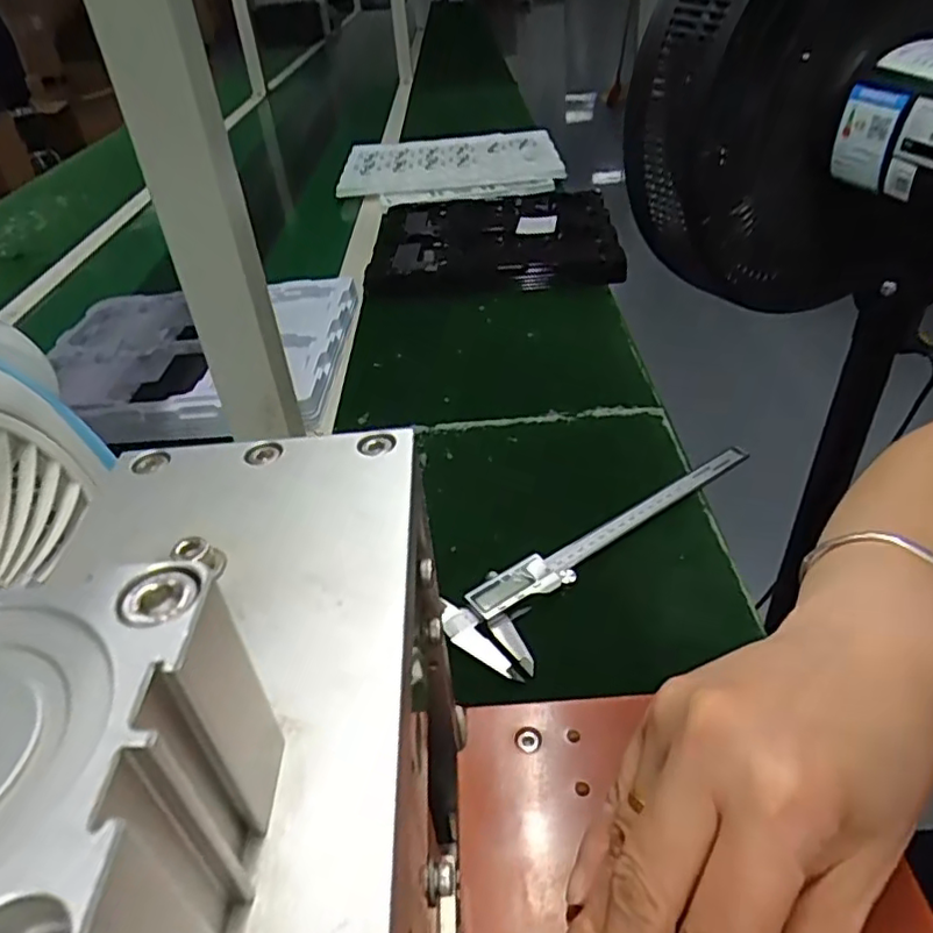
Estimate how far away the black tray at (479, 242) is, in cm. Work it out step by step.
Opposite edges: (365, 272), (625, 252)
Real span ≈ 36.0 cm
Span in pixels = √((625 − 365)² + (272 − 252)²) = 261 px
Focal length ≈ 690 px
Depth = focal length × real span / span in pixels = 690 × 36.0 / 261 = 95.2 cm
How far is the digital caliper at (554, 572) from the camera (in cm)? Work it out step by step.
Opposite edges: (440, 617), (747, 458)
Real span ≈ 23.9 cm
Span in pixels = √((747 − 440)² + (617 − 458)²) = 346 px
Depth = focal length × real span / span in pixels = 690 × 23.9 / 346 = 47.7 cm
